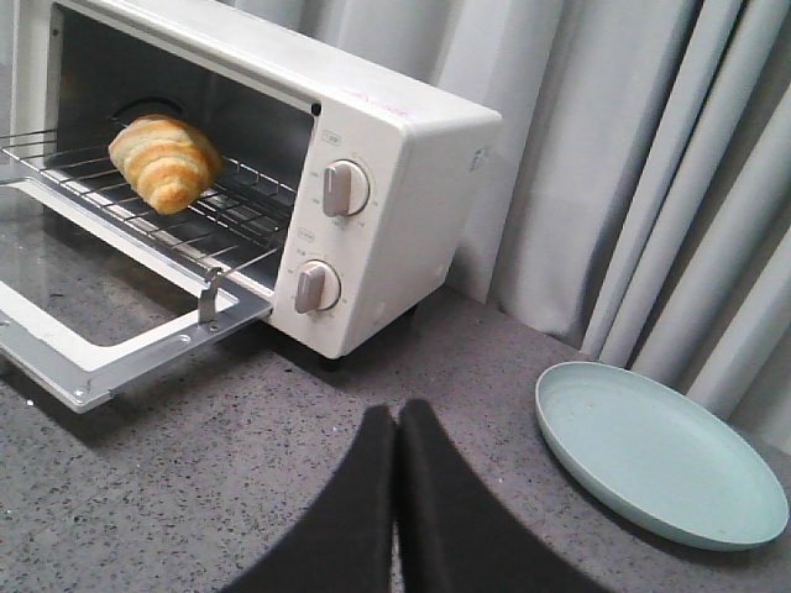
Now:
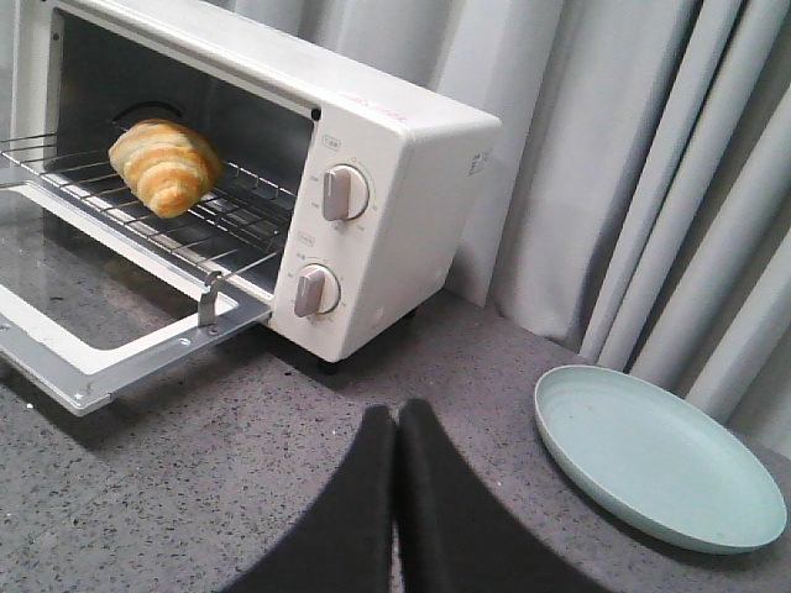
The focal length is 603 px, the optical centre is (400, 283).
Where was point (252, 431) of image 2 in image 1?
[253, 428]
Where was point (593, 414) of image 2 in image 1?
[595, 410]
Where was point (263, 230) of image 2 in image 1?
[264, 226]
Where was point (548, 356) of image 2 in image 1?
[549, 352]
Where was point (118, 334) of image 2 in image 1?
[118, 330]
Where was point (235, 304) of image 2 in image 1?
[235, 300]
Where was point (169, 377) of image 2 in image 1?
[170, 374]
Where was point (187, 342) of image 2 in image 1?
[187, 339]
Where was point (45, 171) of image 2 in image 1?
[45, 167]
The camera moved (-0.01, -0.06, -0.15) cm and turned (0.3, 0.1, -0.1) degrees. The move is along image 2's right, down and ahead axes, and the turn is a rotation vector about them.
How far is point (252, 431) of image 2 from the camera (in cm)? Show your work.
Match in image 1: (253, 428)
Lens distortion: small
Without the rotation = (253, 428) rotated by (-0.3, -0.1, 0.1) degrees = (251, 431)
Disparity in x = 251 - 252 = -1 px, too small to triangulate
Depth ≈ 39.6 cm
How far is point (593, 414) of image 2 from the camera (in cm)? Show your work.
Match in image 1: (595, 410)
Lens distortion: small
Without the rotation = (595, 410) rotated by (-0.3, -0.1, 0.1) degrees = (594, 414)
Disparity in x = 594 - 593 = 1 px, too small to triangulate
Depth ≈ 53.9 cm
